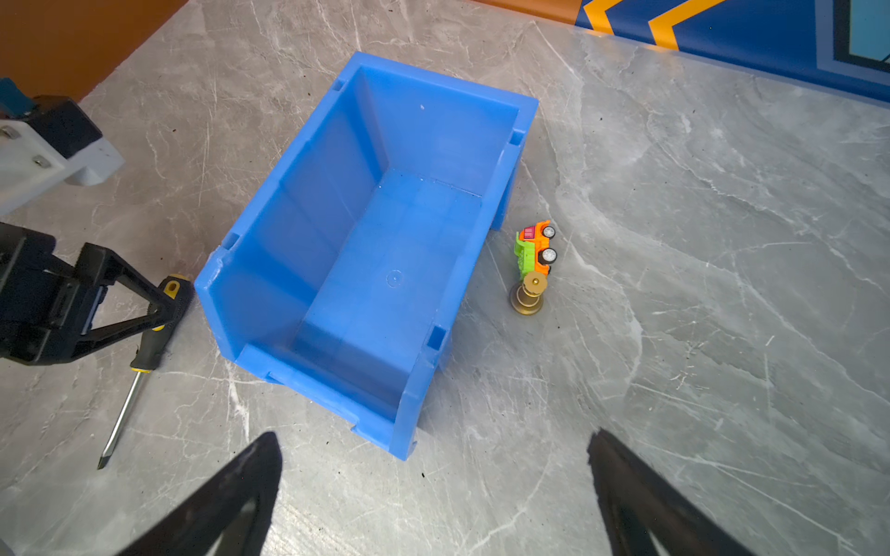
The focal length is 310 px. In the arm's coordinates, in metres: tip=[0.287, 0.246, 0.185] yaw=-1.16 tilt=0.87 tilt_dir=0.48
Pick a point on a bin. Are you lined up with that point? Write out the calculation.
Bin: at (332, 281)
Where the gripper would land if lowered vertically: (450, 422)
Error right in the picture ≈ -0.111 m
Error up in the picture ≈ 0.117 m
Picture right, in the arm's axes = (cos(yaw), sin(yaw)) = (cos(-1.16), sin(-1.16)) = (0.399, -0.917)
Picture up, in the arm's axes = (-sin(yaw), cos(yaw)) = (0.917, 0.399)
Move = error right × picture right + error up × picture up = -0.111 × (0.399, -0.917) + 0.117 × (0.917, 0.399) = (0.063, 0.148) m
Target = tip + move = (0.287, 0.246) + (0.063, 0.148) = (0.350, 0.394) m
Distance to move = √(0.063² + 0.148²) = 0.161 m
Lined up (within 0.02 m)? 0.161 ≥ 0.02, so no
